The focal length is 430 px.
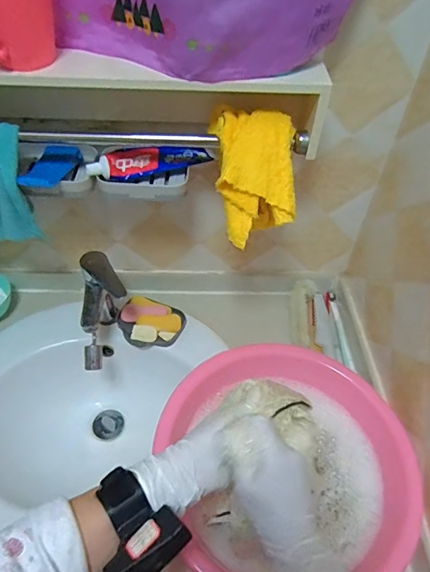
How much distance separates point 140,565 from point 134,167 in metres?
0.47

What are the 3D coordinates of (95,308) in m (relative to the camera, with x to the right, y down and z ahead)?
(-0.196, 0.036, 0.712)

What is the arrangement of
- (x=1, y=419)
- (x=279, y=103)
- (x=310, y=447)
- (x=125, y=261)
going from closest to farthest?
1. (x=310, y=447)
2. (x=279, y=103)
3. (x=1, y=419)
4. (x=125, y=261)

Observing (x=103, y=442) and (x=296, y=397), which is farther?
(x=103, y=442)

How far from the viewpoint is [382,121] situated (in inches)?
24.86

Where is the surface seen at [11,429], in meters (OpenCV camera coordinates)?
(-0.355, 0.251, 0.757)

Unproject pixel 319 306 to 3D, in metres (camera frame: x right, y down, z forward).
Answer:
(0.203, 0.039, 0.840)

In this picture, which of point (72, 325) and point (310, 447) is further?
point (72, 325)

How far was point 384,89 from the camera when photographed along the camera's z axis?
0.60 metres

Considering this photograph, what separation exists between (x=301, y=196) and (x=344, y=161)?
10.0 centimetres

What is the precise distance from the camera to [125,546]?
0.36 m

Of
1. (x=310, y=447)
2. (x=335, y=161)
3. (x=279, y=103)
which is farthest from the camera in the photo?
(x=335, y=161)

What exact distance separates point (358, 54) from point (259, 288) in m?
0.45

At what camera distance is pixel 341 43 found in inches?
22.05

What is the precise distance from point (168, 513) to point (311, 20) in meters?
0.50

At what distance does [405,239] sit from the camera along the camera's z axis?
2.074 feet

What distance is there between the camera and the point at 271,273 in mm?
873

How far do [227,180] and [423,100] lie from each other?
0.992 ft

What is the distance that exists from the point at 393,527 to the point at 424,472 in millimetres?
87

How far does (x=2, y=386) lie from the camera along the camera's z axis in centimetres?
74.7

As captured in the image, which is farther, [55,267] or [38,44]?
[55,267]

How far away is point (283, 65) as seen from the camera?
49.2 centimetres

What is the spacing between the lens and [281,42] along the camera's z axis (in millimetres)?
469
